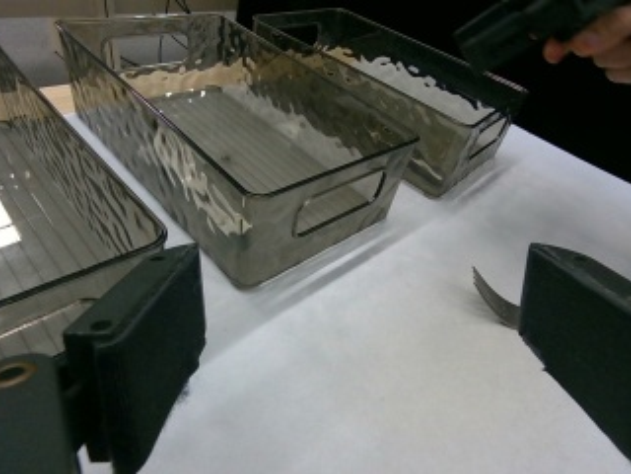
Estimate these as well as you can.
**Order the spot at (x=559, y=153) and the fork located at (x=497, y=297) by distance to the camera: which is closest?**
The fork located at (x=497, y=297).

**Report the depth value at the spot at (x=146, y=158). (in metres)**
0.303 metres.

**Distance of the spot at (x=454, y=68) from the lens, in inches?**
18.7 inches.

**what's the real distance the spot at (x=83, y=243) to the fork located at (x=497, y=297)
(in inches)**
10.8 inches.

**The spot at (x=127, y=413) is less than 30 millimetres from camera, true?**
No.

